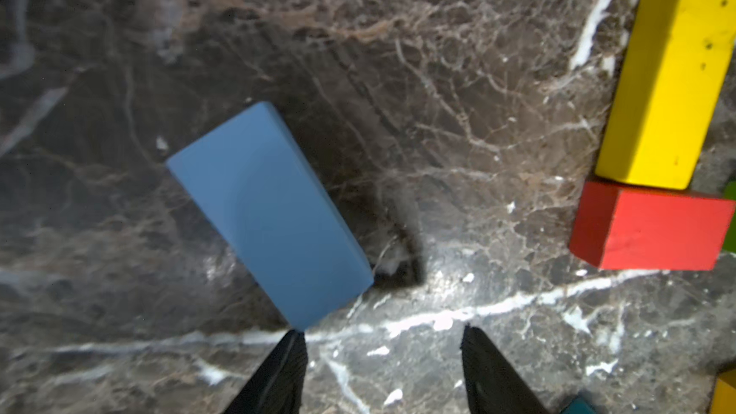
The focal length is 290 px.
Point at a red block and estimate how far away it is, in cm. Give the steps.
Location: (637, 227)
Endpoints: (647, 268), (656, 189)
Span in pixels = √((656 - 647)² + (268 - 189)²) = 80 px
Actual span ≈ 3.0 cm
Depth = focal length × actual span / span in pixels = 290 × 3.0 / 80 = 10.9 cm
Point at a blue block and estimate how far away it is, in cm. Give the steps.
Location: (243, 170)
Endpoints: (215, 128), (332, 311)
Span in pixels = √((332 - 215)² + (311 - 128)²) = 217 px
Actual span ≈ 5.9 cm
Depth = focal length × actual span / span in pixels = 290 × 5.9 / 217 = 7.9 cm
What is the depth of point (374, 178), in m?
0.099
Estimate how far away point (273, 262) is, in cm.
8.2
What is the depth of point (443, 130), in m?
0.100
